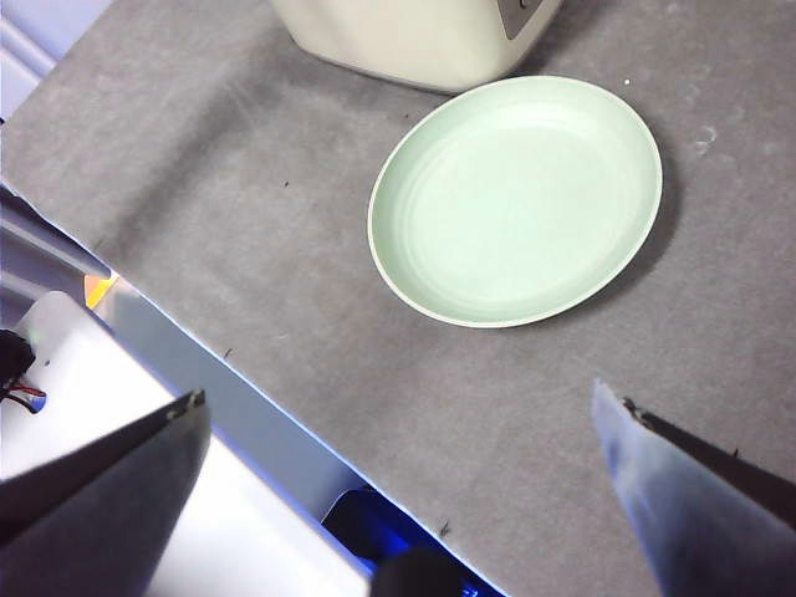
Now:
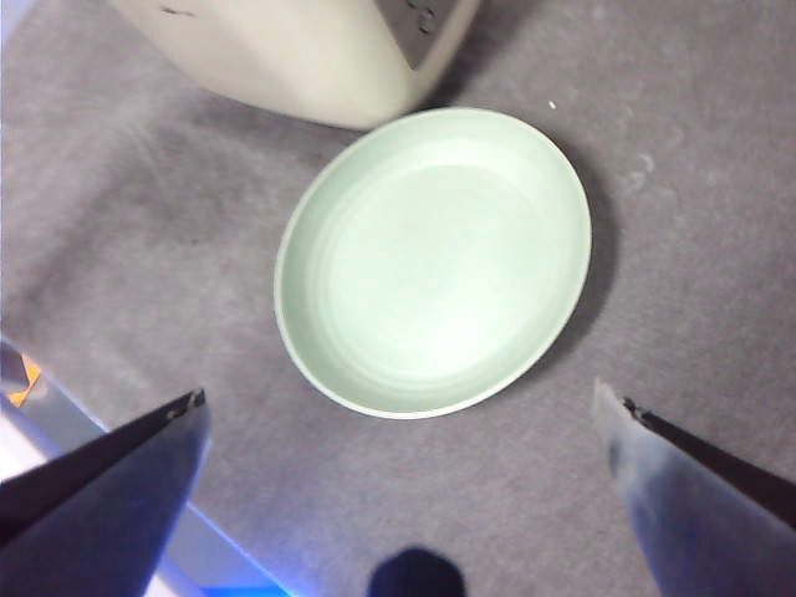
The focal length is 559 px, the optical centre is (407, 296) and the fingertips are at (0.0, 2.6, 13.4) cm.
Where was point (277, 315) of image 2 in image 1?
[370, 241]
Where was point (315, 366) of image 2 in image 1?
[401, 284]
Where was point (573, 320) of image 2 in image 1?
[637, 260]
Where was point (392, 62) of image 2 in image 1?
[491, 32]
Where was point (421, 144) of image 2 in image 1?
[507, 107]
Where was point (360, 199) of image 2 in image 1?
[447, 151]
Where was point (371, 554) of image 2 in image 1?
[440, 444]
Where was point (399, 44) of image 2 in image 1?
[502, 14]
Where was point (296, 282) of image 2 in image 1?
[385, 217]
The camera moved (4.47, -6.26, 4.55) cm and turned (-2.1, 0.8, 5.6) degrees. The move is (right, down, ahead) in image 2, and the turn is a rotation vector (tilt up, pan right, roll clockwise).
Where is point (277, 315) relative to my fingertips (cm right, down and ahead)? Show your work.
Match in image 1: (370, 241)
Lens distortion: small
Corrected for the turn = (370, 241) rotated by (2.1, -0.8, -5.6) degrees = (356, 224)
Shift in y = 224 - 315 = -91 px
Pixels from centre = 224 - 296 = -72 px
Depth = (focal length · move down - pixels from centre · move ahead) / shift = (559 · (-6.26) - (-72) · 4.55) / (-91) = (-3499.34 - (-327.6)) / (-91) = -3171.74 / (-91) = 34.9 cm
Right of the camera = (x - centre x) · depth / focal length = (277 - 407) · 34.9 / 559 = -8.1 cm
Down from the camera = (y - centre y) · depth / focal length = (315 - 296) · 34.9 / 559 = 1.2 cm
Offset = (right, down, depth) - fingertips = (-8.1, 1.2, 34.9) - (0.0, 2.6, 13.4) = (-8.1, -1.4, 21.5) cm
If I closed now, would that point be between the fingertips? no
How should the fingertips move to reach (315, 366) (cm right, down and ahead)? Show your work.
Match in image 1: (401, 284)
Lens distortion: small
Corrected for the turn = (401, 284) rotated by (2.1, -0.8, -5.6) degrees = (391, 265)
Shift in y = 265 - 366 = -101 px
Pixels from centre = 265 - 296 = -31 px
Depth = (focal length · move down - pixels from centre · move ahead) / shift = (559 · (-6.26) - (-31) · 4.55) / (-101) = (-3499.34 - (-141.05)) / (-101) = -3358.29 / (-101) = 33.3 cm
Right of the camera = (x - centre x) · depth / focal length = (315 - 407) · 33.3 / 559 = -5.5 cm
Down from the camera = (y - centre y) · depth / focal length = (366 - 296) · 33.3 / 559 = 4.2 cm
Offset = (right, down, depth) - fingertips = (-5.5, 4.2, 33.3) - (0.0, 2.6, 13.4) = (-5.5, 1.6, 19.9) cm
If I closed now, would that point be between the fingertips? no
